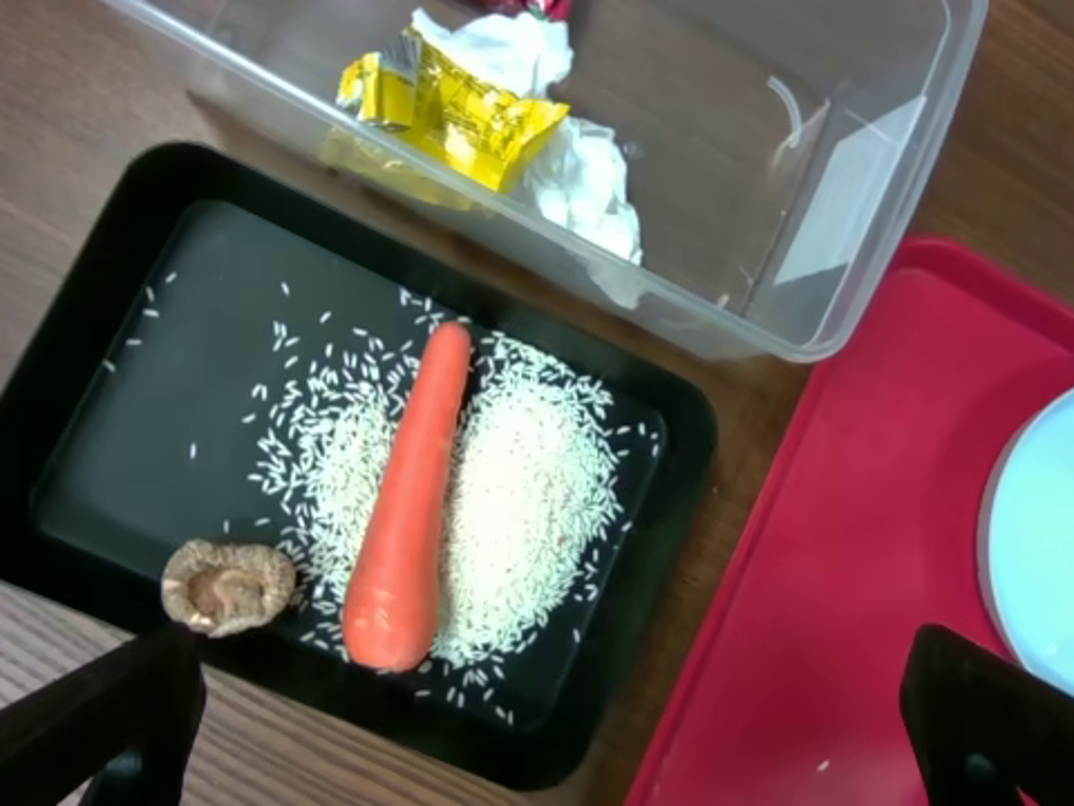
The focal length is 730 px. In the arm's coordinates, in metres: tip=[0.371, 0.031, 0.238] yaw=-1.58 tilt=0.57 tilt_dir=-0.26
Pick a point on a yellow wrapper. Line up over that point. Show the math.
Yellow wrapper: pixel (479, 126)
Where the gripper would land: (470, 526)
Error right in the image ≈ -0.003 m
Error up in the image ≈ 0.163 m
Image right, in the arm's axes = (cos(yaw), sin(yaw)) = (cos(-1.58), sin(-1.58)) = (-0.009, -1.000)
Image up, in the arm's axes = (-sin(yaw), cos(yaw)) = (1.000, -0.009)
Move = error right × image right + error up × image up = -0.003 × (-0.009, -1.000) + 0.163 × (1.000, -0.009) = (0.163, 0.002) m
Target = tip + move = (0.371, 0.031) + (0.163, 0.002) = (0.534, 0.033) m
Distance to move = √(0.163² + 0.002²) = 0.163 m
Already lined up (within 0.02 m)? 0.163 ≥ 0.02, so no
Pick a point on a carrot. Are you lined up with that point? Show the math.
Carrot: pixel (390, 605)
Where the gripper would land: (470, 526)
Error right in the image ≈ -0.034 m
Error up in the image ≈ -0.028 m
Image right, in the arm's axes = (cos(yaw), sin(yaw)) = (cos(-1.58), sin(-1.58)) = (-0.009, -1.000)
Image up, in the arm's axes = (-sin(yaw), cos(yaw)) = (1.000, -0.009)
Move = error right × image right + error up × image up = -0.034 × (-0.009, -1.000) + (-0.028) × (1.000, -0.009) = (-0.028, 0.034) m
Target = tip + move = (0.371, 0.031) + (-0.028, 0.034) = (0.343, 0.065) m
Distance to move = √((-0.028)² + 0.034²) = 0.044 m
Lined up (within 0.02 m)? 0.044 ≥ 0.02, so no
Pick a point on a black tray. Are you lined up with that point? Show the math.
Black tray: pixel (81, 493)
Where the gripper would land: (470, 526)
Error right in the image ≈ -0.169 m
Error up in the image ≈ 0.014 m
Image right, in the arm's axes = (cos(yaw), sin(yaw)) = (cos(-1.58), sin(-1.58)) = (-0.009, -1.000)
Image up, in the arm's axes = (-sin(yaw), cos(yaw)) = (1.000, -0.009)
Move = error right × image right + error up × image up = -0.169 × (-0.009, -1.000) + 0.014 × (1.000, -0.009) = (0.016, 0.169) m
Target = tip + move = (0.371, 0.031) + (0.016, 0.169) = (0.387, 0.200) m
Distance to move = √(0.016² + 0.169²) = 0.170 m
Lined up (within 0.02 m)? 0.170 ≥ 0.02, so no
